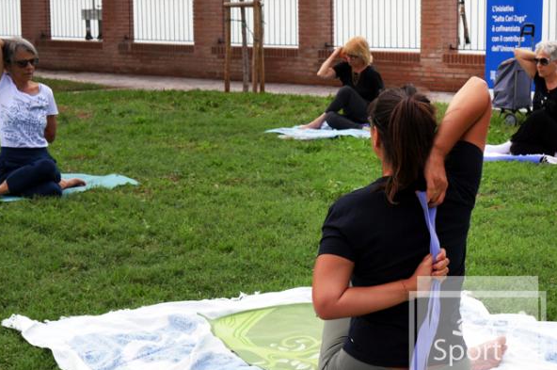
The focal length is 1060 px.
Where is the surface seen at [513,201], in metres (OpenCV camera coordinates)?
(1.87, 0.13, 8.42)

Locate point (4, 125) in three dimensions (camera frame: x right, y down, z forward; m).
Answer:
(-2.20, -0.47, 8.44)

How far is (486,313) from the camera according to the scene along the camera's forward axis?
551cm

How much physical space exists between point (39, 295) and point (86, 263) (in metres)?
0.71

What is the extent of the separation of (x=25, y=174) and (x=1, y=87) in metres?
0.73

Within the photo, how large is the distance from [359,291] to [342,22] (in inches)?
653

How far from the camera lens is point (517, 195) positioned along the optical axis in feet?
28.4

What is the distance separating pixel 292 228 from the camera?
24.7 feet

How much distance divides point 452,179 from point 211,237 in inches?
154

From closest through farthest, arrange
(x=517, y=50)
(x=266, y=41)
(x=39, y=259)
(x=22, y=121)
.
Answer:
(x=39, y=259) → (x=22, y=121) → (x=517, y=50) → (x=266, y=41)

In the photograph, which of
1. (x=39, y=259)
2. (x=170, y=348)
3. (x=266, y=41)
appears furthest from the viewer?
(x=266, y=41)

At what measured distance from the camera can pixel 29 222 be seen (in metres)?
7.67

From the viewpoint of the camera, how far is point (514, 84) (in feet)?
42.4

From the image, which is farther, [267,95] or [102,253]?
[267,95]

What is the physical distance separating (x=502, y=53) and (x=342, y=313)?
11430 mm

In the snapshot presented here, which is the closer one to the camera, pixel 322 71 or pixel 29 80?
pixel 29 80

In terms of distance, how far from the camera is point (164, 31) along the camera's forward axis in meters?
22.7

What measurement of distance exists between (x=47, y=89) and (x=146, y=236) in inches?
75.9

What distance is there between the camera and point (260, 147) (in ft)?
36.4

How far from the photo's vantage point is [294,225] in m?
7.67

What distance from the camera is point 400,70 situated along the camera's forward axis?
18.3m

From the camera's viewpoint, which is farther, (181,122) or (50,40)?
(50,40)

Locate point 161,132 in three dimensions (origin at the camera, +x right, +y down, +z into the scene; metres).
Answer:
(-1.36, -0.61, 12.24)
